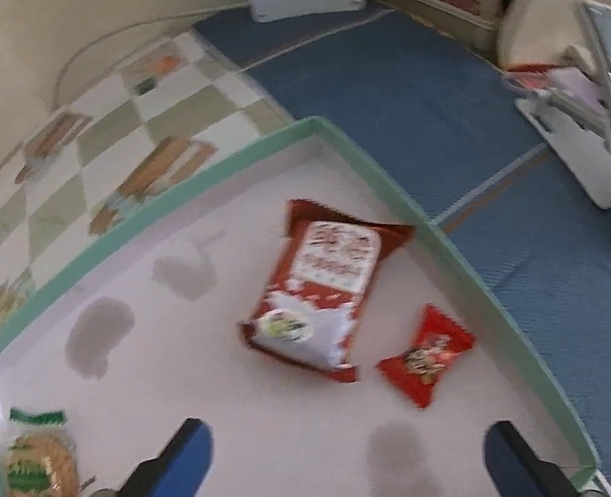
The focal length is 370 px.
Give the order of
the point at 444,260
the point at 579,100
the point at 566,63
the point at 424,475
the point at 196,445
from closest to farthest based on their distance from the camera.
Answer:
the point at 196,445 < the point at 424,475 < the point at 444,260 < the point at 579,100 < the point at 566,63

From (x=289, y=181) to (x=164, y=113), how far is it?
0.494 feet

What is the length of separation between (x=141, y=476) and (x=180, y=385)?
0.337 ft

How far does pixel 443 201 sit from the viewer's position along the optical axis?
0.670ft

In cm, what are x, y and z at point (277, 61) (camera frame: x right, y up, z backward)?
(-2.8, 16.9, -30.2)

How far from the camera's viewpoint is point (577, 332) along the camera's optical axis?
15.4 centimetres

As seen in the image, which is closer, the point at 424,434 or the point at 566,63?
the point at 424,434

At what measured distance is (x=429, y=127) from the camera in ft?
0.776

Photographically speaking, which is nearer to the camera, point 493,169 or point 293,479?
point 293,479

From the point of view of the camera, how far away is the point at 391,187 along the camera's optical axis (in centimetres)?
17.5

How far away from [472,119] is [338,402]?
0.213 m

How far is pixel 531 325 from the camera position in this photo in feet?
0.527

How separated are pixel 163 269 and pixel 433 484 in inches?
7.13

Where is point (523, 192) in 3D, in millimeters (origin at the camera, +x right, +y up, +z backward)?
(134, 41, -202)

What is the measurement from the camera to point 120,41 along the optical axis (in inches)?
13.71

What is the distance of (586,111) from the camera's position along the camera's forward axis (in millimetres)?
201

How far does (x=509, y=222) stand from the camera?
19.2 centimetres
